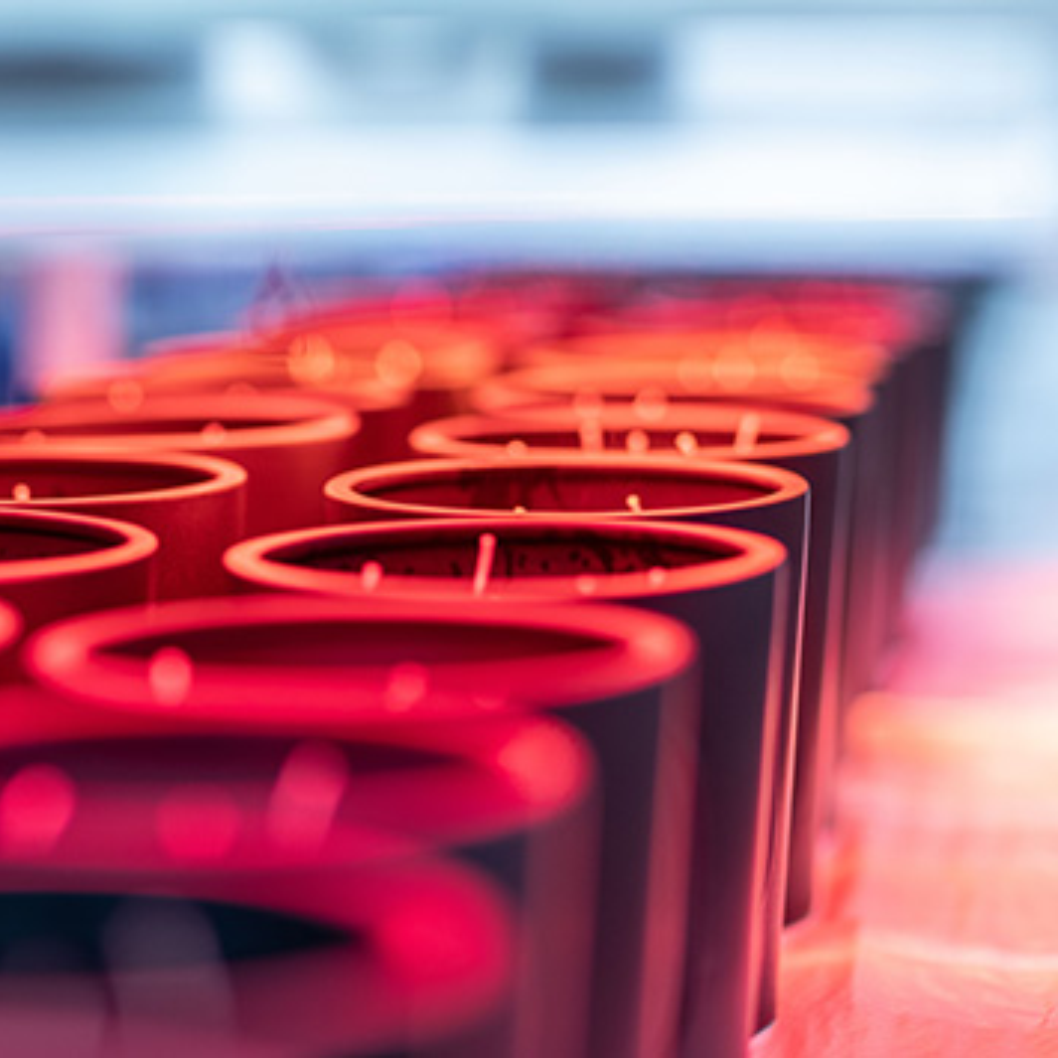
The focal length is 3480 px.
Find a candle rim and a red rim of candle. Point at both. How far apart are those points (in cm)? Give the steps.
Candle rim: pixel (341, 686), depth: about 48.3 cm
Red rim of candle: pixel (135, 806), depth: about 44.3 cm
Offset in the image plane: about 2.9 cm
Depth offset = 48.3 - 44.3 = 4.0 cm
Straight-line distance = sqrt(offset in the image plane^2 + depth offset^2) = sqrt(2.9^2 + 4.0^2) = 4.9 cm
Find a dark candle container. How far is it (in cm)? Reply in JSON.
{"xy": [824, 549], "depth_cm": 76.1}
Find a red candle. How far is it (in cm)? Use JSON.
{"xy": [618, 502], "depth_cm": 72.0}
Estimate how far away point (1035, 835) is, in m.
0.85
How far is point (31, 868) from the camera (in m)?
0.42
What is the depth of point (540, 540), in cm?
61.9
